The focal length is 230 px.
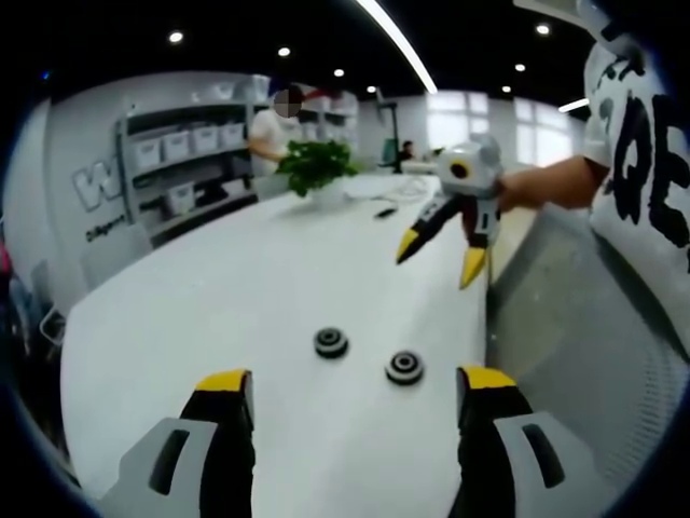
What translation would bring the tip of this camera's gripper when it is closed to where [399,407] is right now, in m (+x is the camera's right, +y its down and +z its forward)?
(0.047, 0.088, 0.085)

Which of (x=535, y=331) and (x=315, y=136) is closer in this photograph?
(x=535, y=331)

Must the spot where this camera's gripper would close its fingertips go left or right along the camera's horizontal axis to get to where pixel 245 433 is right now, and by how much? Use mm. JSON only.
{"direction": "left", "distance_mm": 46}

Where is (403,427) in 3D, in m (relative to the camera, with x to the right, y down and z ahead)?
(0.052, 0.159, 0.178)

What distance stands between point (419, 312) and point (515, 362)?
164mm

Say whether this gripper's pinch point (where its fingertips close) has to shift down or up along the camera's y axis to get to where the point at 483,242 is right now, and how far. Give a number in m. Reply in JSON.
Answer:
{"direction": "up", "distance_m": 0.085}

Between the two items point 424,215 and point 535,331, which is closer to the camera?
point 535,331

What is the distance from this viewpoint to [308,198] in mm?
1214

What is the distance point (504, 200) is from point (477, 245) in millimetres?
98

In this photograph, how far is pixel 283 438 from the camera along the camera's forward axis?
0.172 metres

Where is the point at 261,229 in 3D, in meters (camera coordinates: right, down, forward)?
(-0.321, -0.129, 0.780)

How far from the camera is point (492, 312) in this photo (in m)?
0.335

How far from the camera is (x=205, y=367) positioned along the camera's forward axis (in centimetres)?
25.1

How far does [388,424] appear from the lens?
0.603 ft

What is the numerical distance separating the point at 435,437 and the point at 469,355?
0.389 feet

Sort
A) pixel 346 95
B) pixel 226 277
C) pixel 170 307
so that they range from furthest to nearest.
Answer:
pixel 346 95 > pixel 226 277 > pixel 170 307

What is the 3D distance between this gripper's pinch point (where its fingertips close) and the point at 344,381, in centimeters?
14.2

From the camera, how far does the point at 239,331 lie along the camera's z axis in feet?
1.042

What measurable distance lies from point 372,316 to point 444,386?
15.1cm

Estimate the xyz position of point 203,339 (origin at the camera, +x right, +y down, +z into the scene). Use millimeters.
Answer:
(-237, 120, 301)

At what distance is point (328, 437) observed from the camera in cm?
17.5

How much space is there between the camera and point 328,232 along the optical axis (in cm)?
67.4

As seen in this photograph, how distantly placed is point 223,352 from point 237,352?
0.024 metres

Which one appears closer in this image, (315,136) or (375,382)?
(375,382)

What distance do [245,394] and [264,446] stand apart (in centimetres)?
15.5

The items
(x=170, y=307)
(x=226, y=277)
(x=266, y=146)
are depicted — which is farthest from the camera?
(x=266, y=146)

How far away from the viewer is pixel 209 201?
6.683 feet
